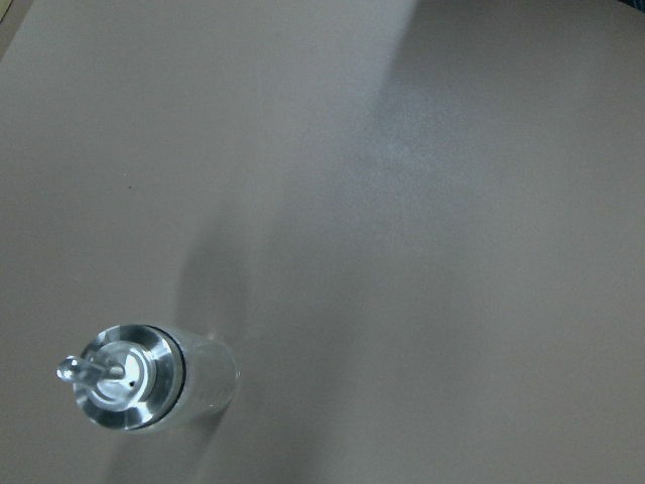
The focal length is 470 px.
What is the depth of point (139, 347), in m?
0.230
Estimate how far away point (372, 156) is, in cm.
43.9
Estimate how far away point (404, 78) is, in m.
0.459
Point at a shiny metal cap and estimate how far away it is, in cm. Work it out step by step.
Location: (126, 377)
Edge pixels: (98, 334), (160, 418)
Size in pixels = sqrt((160 - 98)^2 + (418 - 334)^2) = 104 px
Actual size ≈ 5.3 cm
Depth = focal length * actual size / size in pixels = 470 * 5.3 / 104 = 24.0 cm
